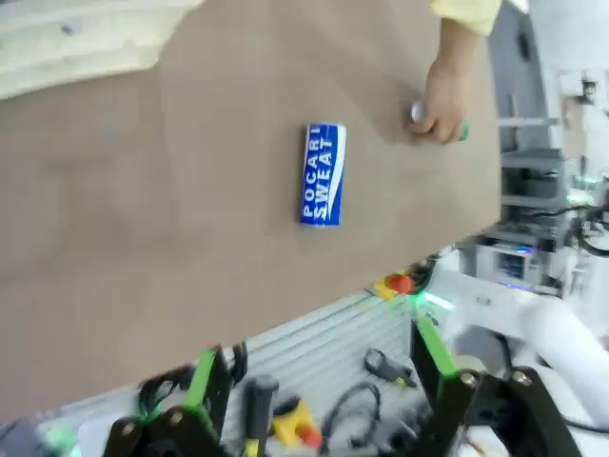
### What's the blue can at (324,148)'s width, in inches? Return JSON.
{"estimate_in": 2.0}

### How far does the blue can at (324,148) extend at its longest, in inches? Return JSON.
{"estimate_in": 5.1}

